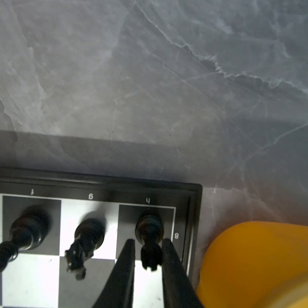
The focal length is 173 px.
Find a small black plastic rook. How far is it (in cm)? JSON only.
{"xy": [149, 229], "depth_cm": 10.1}
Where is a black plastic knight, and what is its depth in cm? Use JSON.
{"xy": [86, 239], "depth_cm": 9.4}
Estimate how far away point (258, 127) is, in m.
0.127
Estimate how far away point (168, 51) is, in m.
0.119
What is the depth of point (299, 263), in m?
0.078
